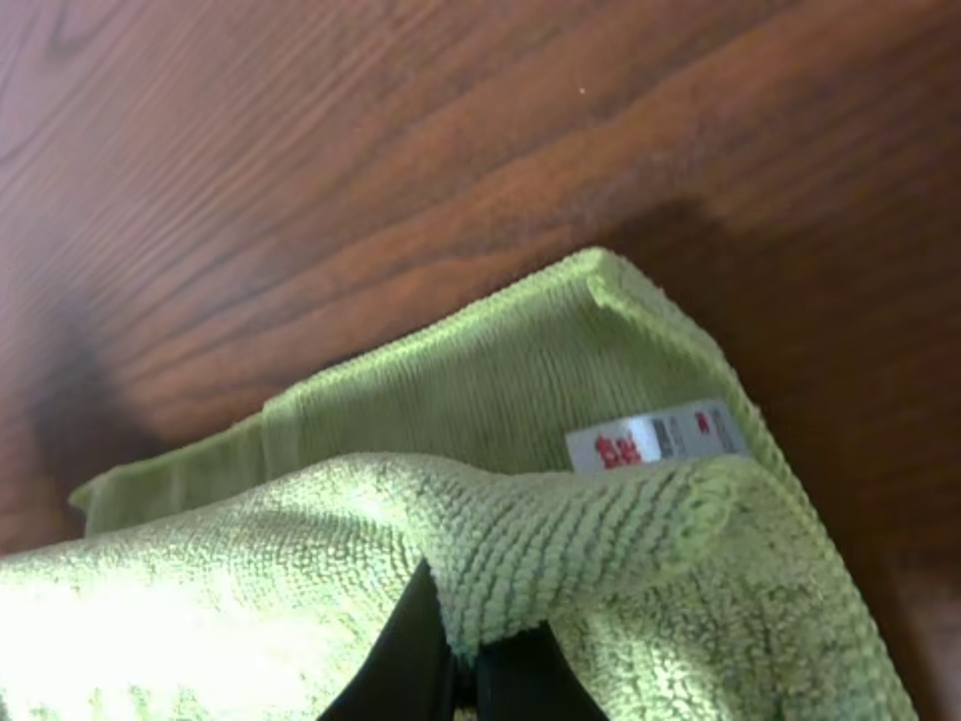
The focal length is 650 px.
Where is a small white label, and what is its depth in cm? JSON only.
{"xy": [691, 431], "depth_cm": 12.1}
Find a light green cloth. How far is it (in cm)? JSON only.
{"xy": [201, 613], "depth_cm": 17.1}
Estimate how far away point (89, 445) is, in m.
0.297
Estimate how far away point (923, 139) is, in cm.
10.9
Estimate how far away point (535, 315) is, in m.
0.147
